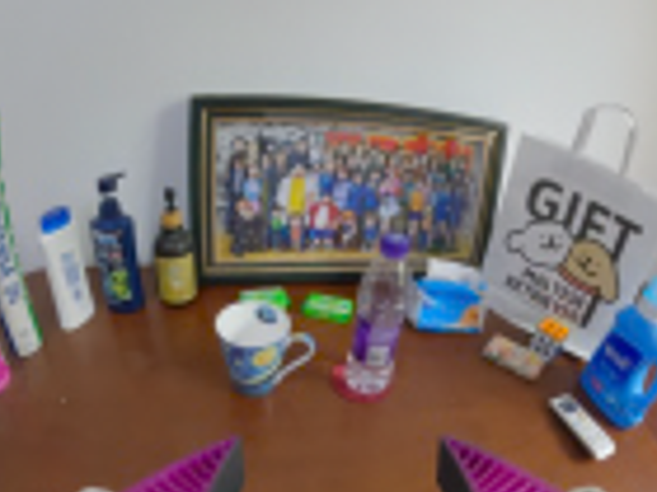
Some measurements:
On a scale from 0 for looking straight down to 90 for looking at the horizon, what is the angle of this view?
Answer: 63 degrees
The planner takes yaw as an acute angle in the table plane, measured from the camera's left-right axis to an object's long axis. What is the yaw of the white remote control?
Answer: 73 degrees
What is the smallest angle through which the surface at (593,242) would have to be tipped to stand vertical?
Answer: 1 degree
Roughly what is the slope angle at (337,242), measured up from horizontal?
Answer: 80 degrees
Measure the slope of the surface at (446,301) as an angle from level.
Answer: 68 degrees
